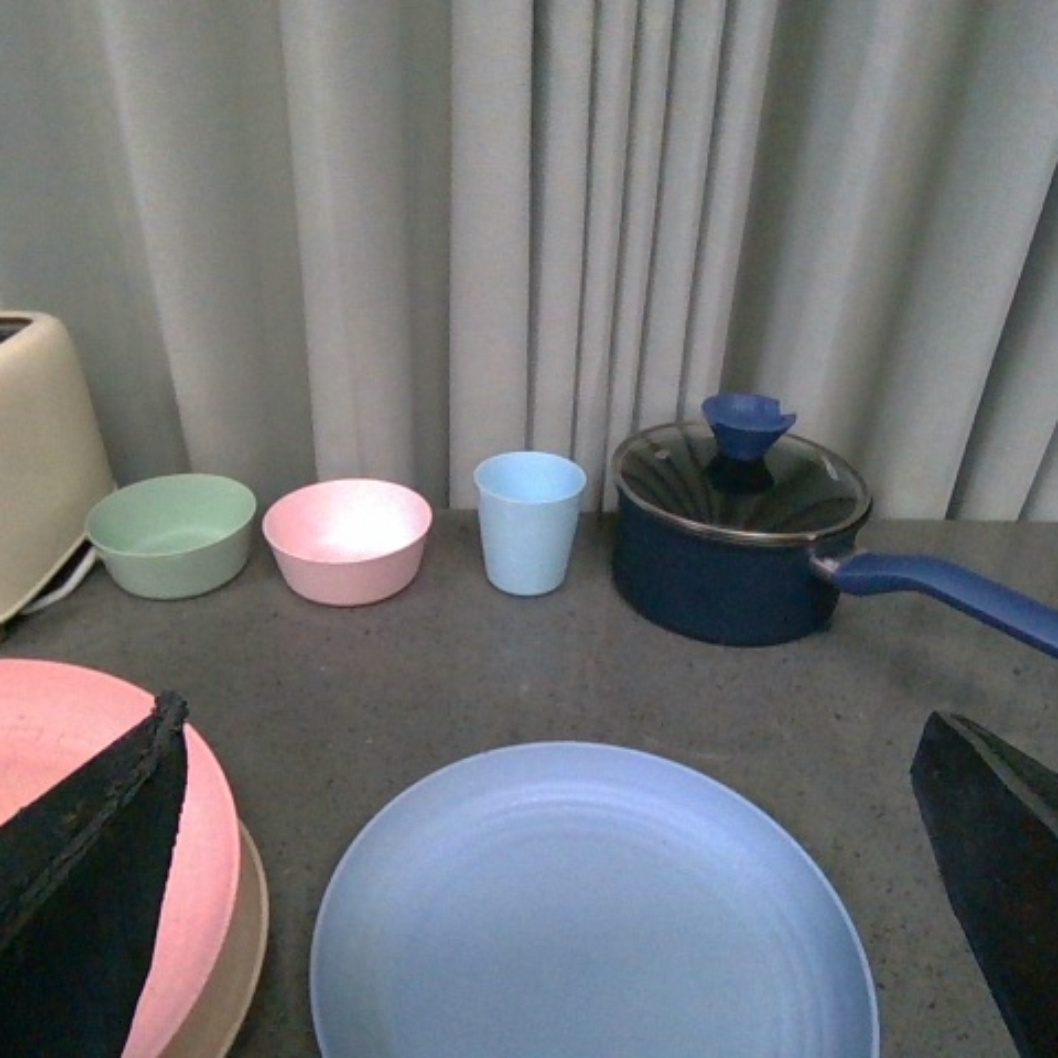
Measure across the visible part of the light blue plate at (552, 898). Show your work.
True size ≈ 21.7 cm
Edges: (325, 900), (838, 900)
Size in pixels = 838 - 325 = 513 px
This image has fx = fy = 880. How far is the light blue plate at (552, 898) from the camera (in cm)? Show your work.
Depth = focal length * true size / size in pixels = 880 * 21.7 / 513 = 37.2 cm
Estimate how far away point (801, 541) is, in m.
0.518
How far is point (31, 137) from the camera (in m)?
0.610
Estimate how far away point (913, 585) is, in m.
0.482
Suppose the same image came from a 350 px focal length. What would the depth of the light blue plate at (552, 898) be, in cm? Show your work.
Depth = focal length * true size / size in pixels = 350 * 21.7 / 513 = 14.8 cm
